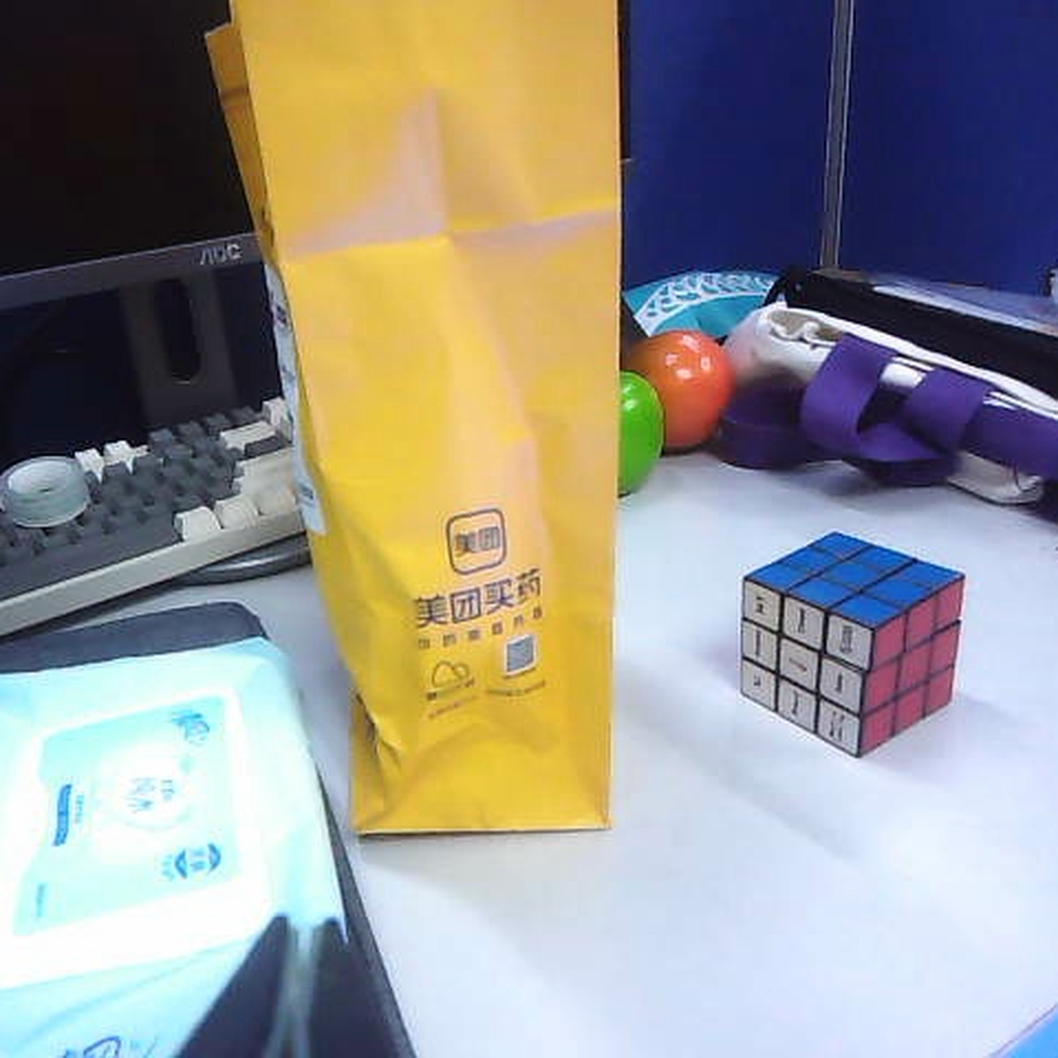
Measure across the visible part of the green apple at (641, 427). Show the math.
Physical size ≈ 6.7 cm
Edge pixels: (641, 375), (641, 486)
Size in pixels = 486 - 375 = 111 px
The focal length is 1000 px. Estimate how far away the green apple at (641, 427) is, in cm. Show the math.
Distance from the camera = focal length × physical size / size in pixels = 1000 × 6.7 / 111 = 60.4 cm
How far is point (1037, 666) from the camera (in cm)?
41.6
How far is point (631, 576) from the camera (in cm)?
52.3
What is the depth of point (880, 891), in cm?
31.8
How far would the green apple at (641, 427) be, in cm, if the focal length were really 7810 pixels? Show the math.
Distance from the camera = focal length × physical size / size in pixels = 7810 × 6.7 / 111 = 471.4 cm
